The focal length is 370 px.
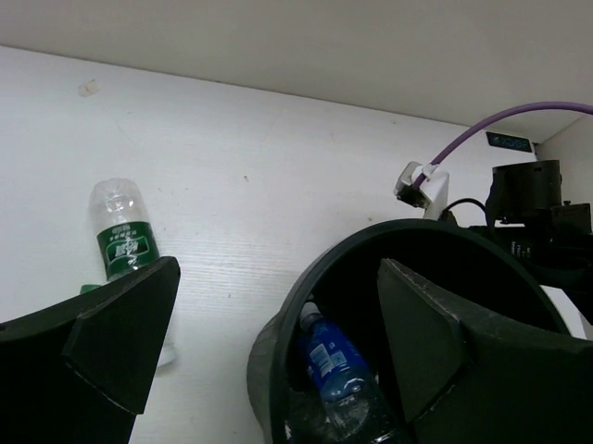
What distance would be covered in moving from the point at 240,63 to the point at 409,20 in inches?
9.85

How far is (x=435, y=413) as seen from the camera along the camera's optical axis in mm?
91

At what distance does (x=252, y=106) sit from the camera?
592 millimetres

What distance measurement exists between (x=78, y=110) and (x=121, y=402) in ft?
1.74

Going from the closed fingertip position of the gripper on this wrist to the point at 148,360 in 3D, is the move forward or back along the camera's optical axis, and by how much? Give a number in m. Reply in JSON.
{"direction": "back", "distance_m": 0.029}

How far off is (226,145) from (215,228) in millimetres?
136

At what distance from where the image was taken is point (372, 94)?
2.061 feet

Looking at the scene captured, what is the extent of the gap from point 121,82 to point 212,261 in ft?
1.01

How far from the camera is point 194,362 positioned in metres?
0.45

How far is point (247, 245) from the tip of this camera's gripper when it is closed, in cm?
36.8

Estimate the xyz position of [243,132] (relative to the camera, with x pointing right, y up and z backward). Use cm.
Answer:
(-7.3, 14.6, -57.2)

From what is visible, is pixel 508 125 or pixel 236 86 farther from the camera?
pixel 508 125

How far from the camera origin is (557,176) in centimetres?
33.7

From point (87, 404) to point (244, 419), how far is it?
0.40 m

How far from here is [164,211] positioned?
498mm

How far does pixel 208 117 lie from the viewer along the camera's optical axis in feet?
1.85

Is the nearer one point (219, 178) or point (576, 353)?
point (576, 353)

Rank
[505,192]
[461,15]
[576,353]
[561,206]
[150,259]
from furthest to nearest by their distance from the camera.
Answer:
[461,15]
[150,259]
[505,192]
[561,206]
[576,353]

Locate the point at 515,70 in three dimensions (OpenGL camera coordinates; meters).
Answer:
(0.365, 0.250, -0.581)

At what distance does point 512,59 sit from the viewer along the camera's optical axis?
55.9 cm

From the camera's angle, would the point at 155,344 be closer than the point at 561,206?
Yes

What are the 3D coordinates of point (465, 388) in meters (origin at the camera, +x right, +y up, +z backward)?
(0.037, -0.034, -0.076)

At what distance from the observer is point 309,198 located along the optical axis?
56.4 cm

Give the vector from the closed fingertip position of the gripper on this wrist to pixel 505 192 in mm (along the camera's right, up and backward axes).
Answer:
(225, 50, -217)

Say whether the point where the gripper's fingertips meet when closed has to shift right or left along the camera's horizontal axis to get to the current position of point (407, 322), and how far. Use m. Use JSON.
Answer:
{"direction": "right", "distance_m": 0.042}

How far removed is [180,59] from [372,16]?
288 mm

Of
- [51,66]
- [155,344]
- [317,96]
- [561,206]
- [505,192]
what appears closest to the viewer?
[155,344]
